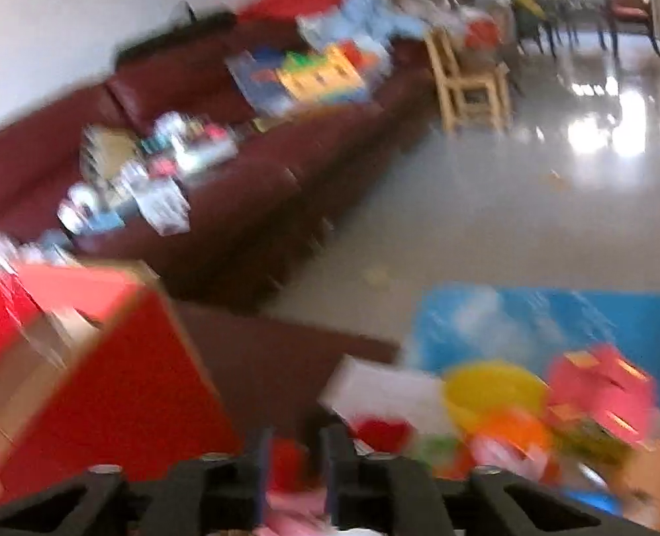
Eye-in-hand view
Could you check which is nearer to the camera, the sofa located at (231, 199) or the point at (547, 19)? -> The sofa located at (231, 199)
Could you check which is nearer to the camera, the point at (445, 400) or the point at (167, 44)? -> The point at (445, 400)
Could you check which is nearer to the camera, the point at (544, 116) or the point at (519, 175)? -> The point at (519, 175)
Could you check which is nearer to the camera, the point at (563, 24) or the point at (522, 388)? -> The point at (522, 388)
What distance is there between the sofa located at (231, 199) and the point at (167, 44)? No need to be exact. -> About 1.1 m
